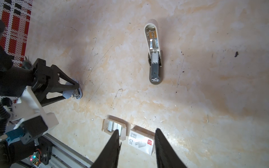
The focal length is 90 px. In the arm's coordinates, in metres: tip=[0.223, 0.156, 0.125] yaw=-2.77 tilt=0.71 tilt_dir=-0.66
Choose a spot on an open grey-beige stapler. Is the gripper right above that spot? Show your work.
Open grey-beige stapler: pixel (154, 58)
Spot straight below the gripper: (157, 114)
Error right in the picture ≈ 0.002 m
Error up in the picture ≈ 0.107 m
Picture right, in the arm's axes = (cos(yaw), sin(yaw)) = (cos(-2.77), sin(-2.77)) = (-0.932, -0.363)
Picture up, in the arm's axes = (-sin(yaw), cos(yaw)) = (0.363, -0.932)
Move = error right × picture right + error up × picture up = 0.002 × (-0.932, -0.363) + 0.107 × (0.363, -0.932) = (0.037, -0.100) m
Goal = tip + move = (0.223, 0.156) + (0.037, -0.100) = (0.260, 0.056) m
Length of the move = √(0.037² + (-0.100)²) = 0.107 m
Lined up (within 0.02 m)? 0.107 ≥ 0.02, so no
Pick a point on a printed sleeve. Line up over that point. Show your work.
Printed sleeve: pixel (141, 141)
Spot straight below the gripper: (157, 114)
Error right in the picture ≈ -0.032 m
Error up in the picture ≈ -0.053 m
Picture right, in the arm's axes = (cos(yaw), sin(yaw)) = (cos(-2.77), sin(-2.77)) = (-0.932, -0.363)
Picture up, in the arm's axes = (-sin(yaw), cos(yaw)) = (0.363, -0.932)
Move = error right × picture right + error up × picture up = -0.032 × (-0.932, -0.363) + (-0.053) × (0.363, -0.932) = (0.011, 0.061) m
Goal = tip + move = (0.223, 0.156) + (0.011, 0.061) = (0.234, 0.217) m
Length of the move = √(0.011² + 0.061²) = 0.062 m
Lined up to begin with (within 0.02 m)? 0.062 ≥ 0.02, so no
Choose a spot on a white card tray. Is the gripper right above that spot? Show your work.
White card tray: pixel (105, 125)
Spot straight below the gripper: (157, 114)
Error right in the picture ≈ -0.131 m
Error up in the picture ≈ -0.033 m
Picture right, in the arm's axes = (cos(yaw), sin(yaw)) = (cos(-2.77), sin(-2.77)) = (-0.932, -0.363)
Picture up, in the arm's axes = (-sin(yaw), cos(yaw)) = (0.363, -0.932)
Move = error right × picture right + error up × picture up = -0.131 × (-0.932, -0.363) + (-0.033) × (0.363, -0.932) = (0.110, 0.078) m
Goal = tip + move = (0.223, 0.156) + (0.110, 0.078) = (0.333, 0.234) m
Length of the move = √(0.110² + 0.078²) = 0.135 m
Lined up (within 0.02 m)? 0.135 ≥ 0.02, so no
